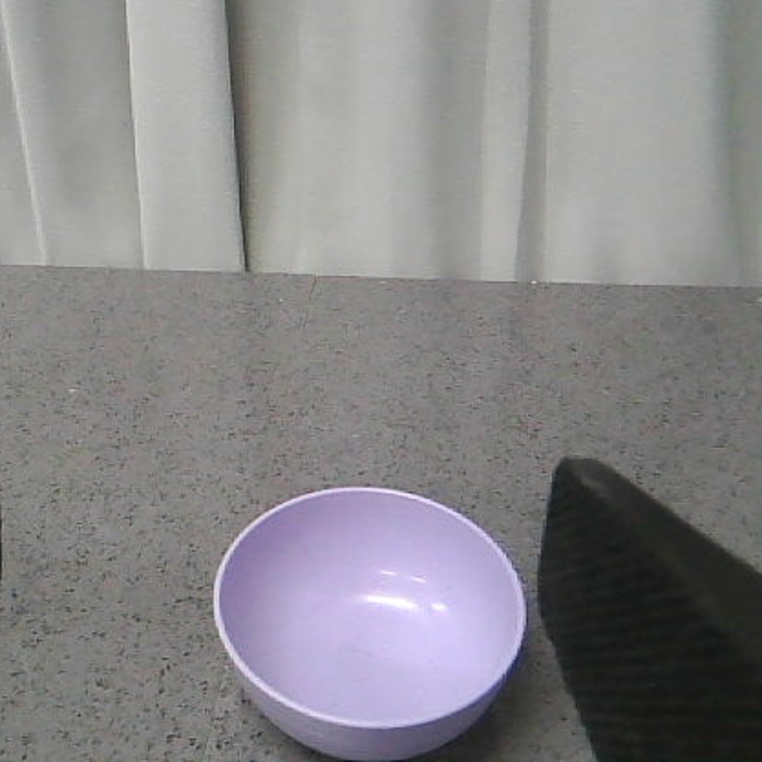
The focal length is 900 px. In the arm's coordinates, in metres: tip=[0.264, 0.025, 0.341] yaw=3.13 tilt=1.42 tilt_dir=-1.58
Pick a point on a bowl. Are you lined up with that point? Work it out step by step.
Bowl: pixel (370, 622)
Going straight down, the gripper lands: below the image
Error right in the image ≈ 0.045 m
Error up in the image ≈ 0.209 m
Image right, in the arm's axes = (cos(yaw), sin(yaw)) = (cos(3.13), sin(3.13)) = (-1.000, 0.012)
Image up, in the arm's axes = (-sin(yaw), cos(yaw)) = (-0.012, -1.000)
Move = error right * image right + error up * image up = 0.045 * (-1.000, 0.012) + 0.209 * (-0.012, -1.000) = (-0.048, -0.208) m
New position = tip + move = (0.264, 0.025) + (-0.048, -0.208) = (0.216, -0.183) m
Distance to move = sqrt((-0.048)^2 + (-0.208)^2) = 0.213 m
Lined up (within 0.02 m)? 0.213 >= 0.02, so no
